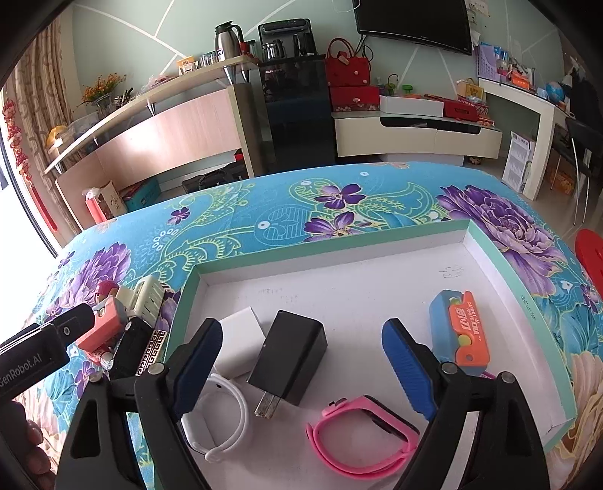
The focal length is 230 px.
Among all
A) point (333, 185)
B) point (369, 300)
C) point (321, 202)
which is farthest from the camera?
point (333, 185)

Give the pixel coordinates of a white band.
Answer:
(222, 415)

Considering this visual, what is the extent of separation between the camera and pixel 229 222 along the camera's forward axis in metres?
0.293

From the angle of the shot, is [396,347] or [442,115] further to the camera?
[442,115]

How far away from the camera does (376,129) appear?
1.076 m

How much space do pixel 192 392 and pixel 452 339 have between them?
142 mm

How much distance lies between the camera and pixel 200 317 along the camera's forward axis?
19.5 centimetres

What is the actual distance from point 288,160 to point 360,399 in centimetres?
123.2

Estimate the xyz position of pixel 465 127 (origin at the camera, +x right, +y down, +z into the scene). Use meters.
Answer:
(1.086, -0.863, 1.043)

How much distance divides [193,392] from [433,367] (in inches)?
3.49

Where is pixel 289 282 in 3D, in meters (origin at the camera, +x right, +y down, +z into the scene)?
(-0.010, 0.022, 0.211)

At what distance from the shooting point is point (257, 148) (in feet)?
3.643

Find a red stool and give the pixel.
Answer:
[592, 256]

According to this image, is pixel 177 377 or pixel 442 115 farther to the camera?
pixel 442 115

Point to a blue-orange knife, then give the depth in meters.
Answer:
[460,334], 0.117 meters

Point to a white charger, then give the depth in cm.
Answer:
(241, 341), 14.7 cm

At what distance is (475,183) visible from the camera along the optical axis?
290 millimetres

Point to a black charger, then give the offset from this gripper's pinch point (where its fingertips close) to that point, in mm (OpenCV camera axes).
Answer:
(288, 358), offset (-8, 19, -7)

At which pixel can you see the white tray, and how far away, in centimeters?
[377,249], 21.0 centimeters

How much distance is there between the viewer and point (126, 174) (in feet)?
4.031

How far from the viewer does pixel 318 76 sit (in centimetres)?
84.7

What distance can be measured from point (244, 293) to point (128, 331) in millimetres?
122

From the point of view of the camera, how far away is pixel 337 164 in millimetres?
1255
